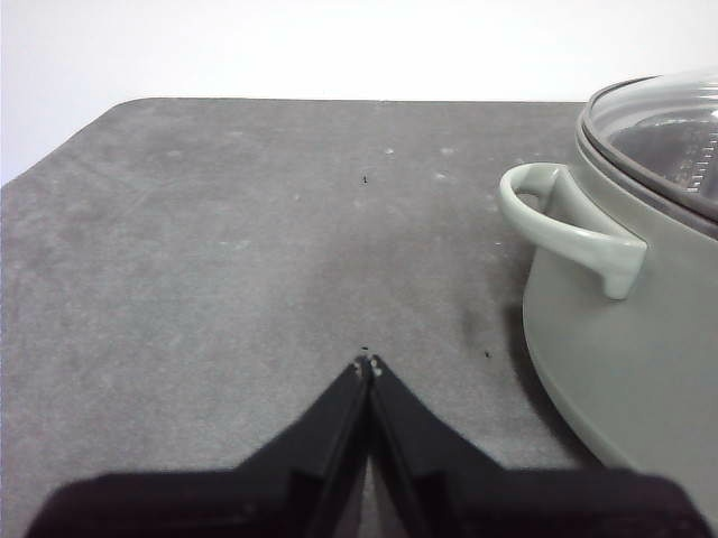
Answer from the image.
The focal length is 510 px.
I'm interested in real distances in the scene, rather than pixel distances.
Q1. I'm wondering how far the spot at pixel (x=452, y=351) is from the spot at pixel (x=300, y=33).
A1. about 21.7 inches

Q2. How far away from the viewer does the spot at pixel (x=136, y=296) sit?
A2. about 13.7 inches

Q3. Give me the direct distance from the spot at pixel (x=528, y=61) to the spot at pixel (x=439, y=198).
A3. about 14.5 inches

